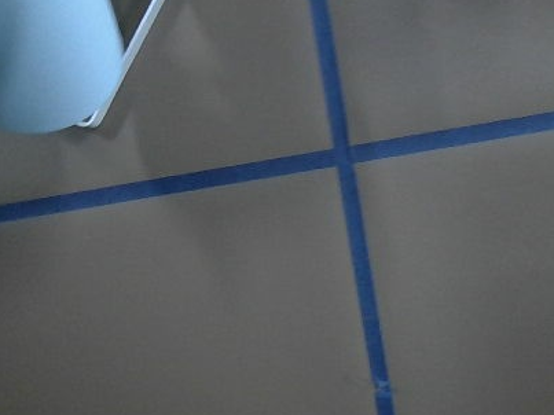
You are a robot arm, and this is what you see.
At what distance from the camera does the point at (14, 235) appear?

Around 361 mm

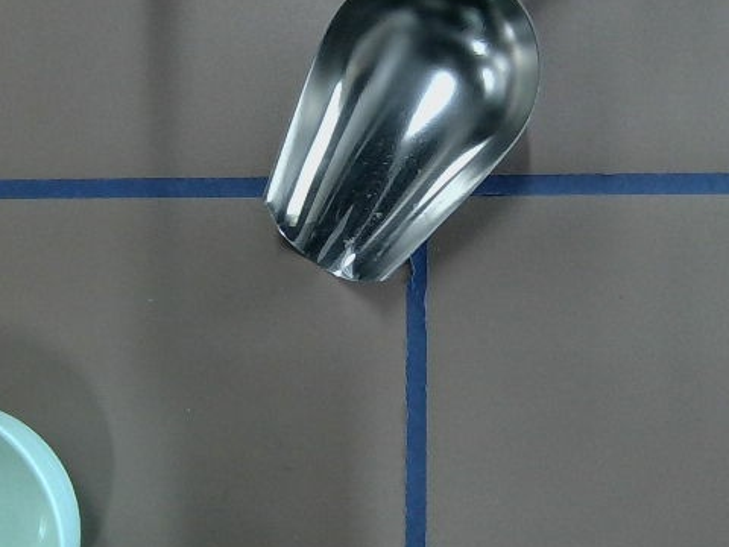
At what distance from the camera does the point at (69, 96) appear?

Around 359 mm

